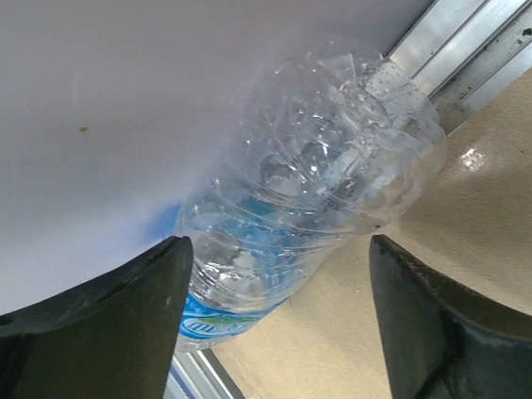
Question: Printed on a clear overhead transparency and flipped over, which side of the blue label @ (207, 323) would the bottle @ (331, 160) show up on, right or left?
Answer: Left.

Question: Pulled directly away from the camera, would the bottle @ (331, 160) lead the way ahead of the blue label @ (207, 323)?
Answer: No.

Question: A robot must accept the correct claim about distance to the camera. Which does it accept: the bottle @ (331, 160) is nearer or the blue label @ (207, 323) is nearer?
Answer: The bottle is nearer.

